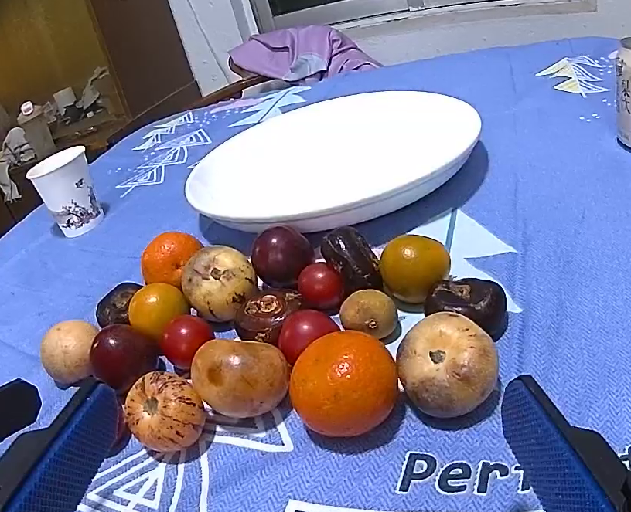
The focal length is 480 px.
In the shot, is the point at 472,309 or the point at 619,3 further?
the point at 619,3

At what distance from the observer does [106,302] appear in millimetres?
301

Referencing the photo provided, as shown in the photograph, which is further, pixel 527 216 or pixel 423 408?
pixel 527 216

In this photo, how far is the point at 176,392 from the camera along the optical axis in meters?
0.20

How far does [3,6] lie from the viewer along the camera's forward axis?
116.9cm

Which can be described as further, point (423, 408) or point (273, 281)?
point (273, 281)

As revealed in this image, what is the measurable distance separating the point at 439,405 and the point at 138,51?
4.808ft

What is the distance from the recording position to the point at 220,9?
56.80 inches

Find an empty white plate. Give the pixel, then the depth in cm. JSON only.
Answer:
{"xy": [335, 165], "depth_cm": 42.3}

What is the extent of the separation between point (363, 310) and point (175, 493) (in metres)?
0.12

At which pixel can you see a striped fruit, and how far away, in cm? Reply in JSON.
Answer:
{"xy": [163, 410], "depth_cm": 19.6}

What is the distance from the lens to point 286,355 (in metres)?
0.22

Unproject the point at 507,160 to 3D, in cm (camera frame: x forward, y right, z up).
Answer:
(36.7, 16.0, 7.9)

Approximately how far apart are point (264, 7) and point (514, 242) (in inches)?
61.98

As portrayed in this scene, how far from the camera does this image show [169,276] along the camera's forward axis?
1.007 ft

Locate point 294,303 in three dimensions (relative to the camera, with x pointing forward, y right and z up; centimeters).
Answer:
(25.5, -1.1, -2.5)

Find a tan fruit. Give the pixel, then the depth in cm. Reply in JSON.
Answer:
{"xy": [445, 364], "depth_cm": 18.0}

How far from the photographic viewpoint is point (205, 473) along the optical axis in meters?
0.20

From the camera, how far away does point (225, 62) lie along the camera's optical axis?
1.56 metres

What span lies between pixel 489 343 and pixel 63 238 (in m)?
0.46
